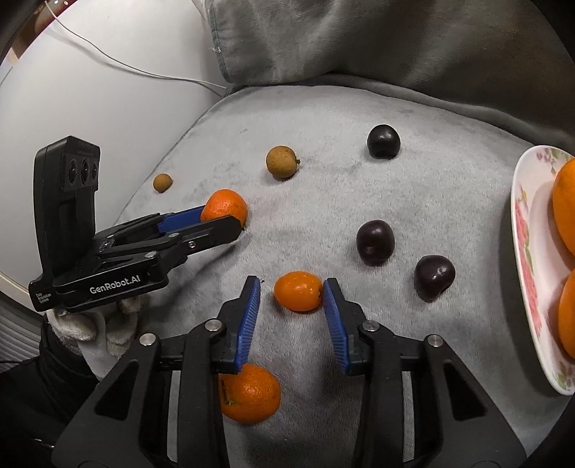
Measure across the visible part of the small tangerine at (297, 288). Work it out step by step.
True size ≈ 2.4 cm
Endpoints: (296, 312), (299, 270)
Size in pixels = √((299 - 296)² + (312 - 270)²) = 42 px
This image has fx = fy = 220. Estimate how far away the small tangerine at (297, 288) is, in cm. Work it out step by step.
Depth = focal length × true size / size in pixels = 220 × 2.4 / 42 = 12.6 cm
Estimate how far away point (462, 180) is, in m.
0.12
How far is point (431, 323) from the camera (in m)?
0.09
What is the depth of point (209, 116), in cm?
33.7
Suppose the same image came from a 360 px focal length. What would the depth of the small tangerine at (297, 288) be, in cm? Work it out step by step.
Depth = focal length × true size / size in pixels = 360 × 2.4 / 42 = 20.6 cm
